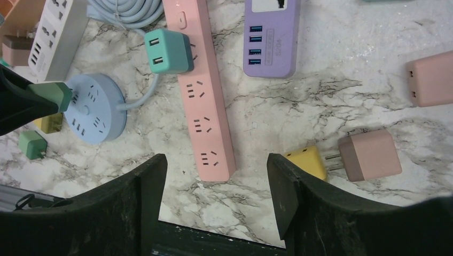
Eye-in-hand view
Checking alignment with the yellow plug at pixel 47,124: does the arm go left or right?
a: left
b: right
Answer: a
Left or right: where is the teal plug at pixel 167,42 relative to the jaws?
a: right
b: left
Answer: b
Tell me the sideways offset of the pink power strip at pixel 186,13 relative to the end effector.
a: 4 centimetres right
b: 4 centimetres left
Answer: b
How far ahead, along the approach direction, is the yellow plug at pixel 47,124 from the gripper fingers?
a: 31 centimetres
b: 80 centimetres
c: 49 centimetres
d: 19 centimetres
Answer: d
